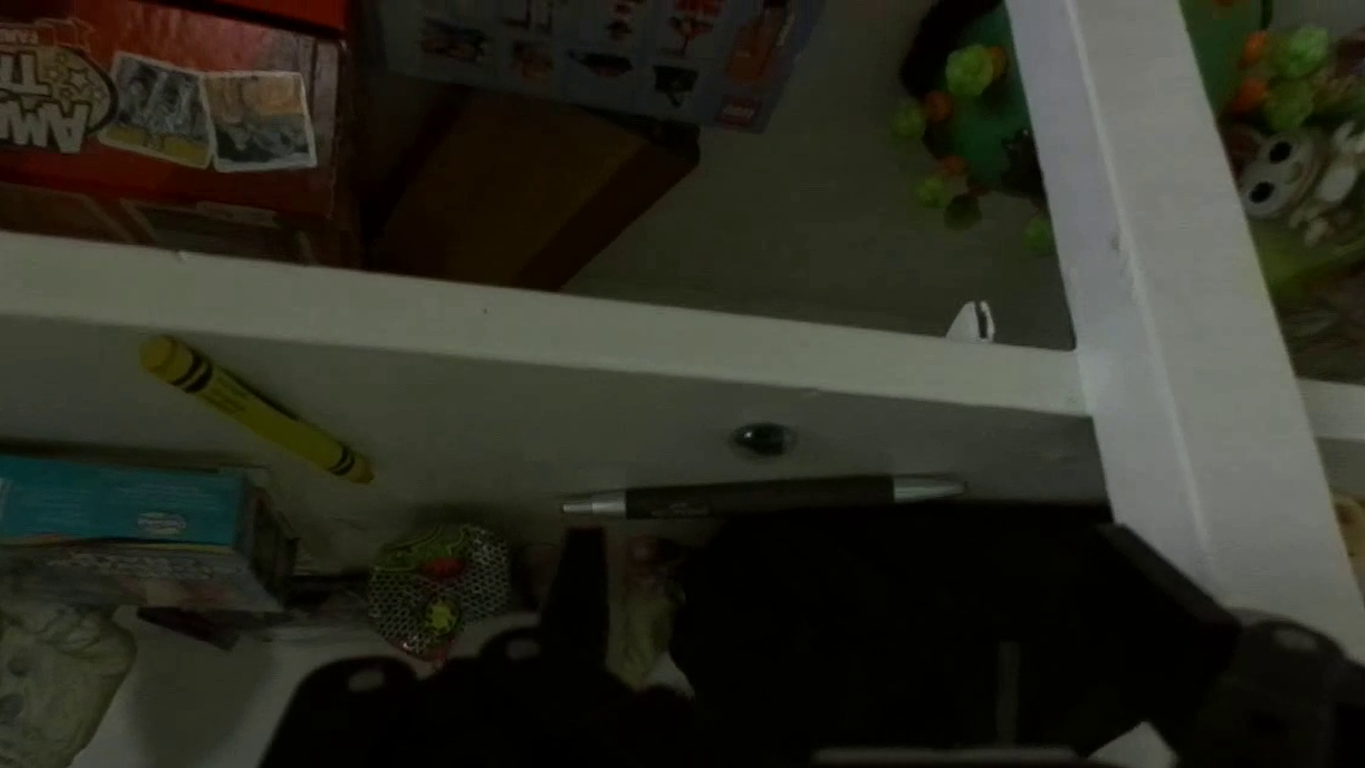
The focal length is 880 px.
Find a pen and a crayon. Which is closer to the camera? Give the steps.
Pen: at (731, 499), depth ≈ 29.6 cm
Crayon: at (176, 364), depth ≈ 20.0 cm
Comparison: 20.0 < 29.6
Closer: crayon
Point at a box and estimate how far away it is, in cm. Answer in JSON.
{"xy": [48, 529], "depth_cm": 23.9}
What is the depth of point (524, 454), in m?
0.270
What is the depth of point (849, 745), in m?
0.313
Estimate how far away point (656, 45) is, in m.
0.403
